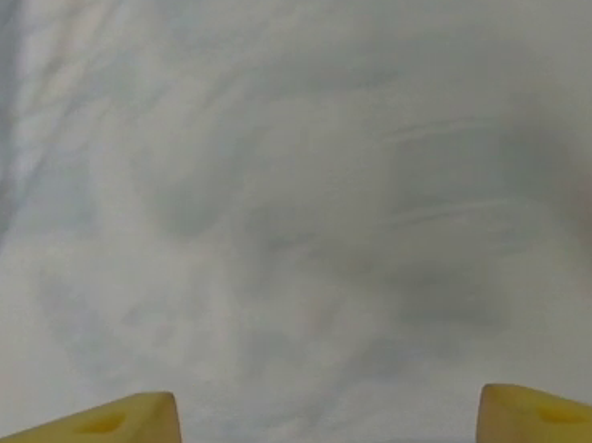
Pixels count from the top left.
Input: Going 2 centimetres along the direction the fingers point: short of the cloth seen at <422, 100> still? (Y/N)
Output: Y
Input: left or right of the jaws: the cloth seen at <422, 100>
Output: right
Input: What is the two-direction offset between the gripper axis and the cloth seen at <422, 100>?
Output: right: 2.1 centimetres, up: 3.0 centimetres
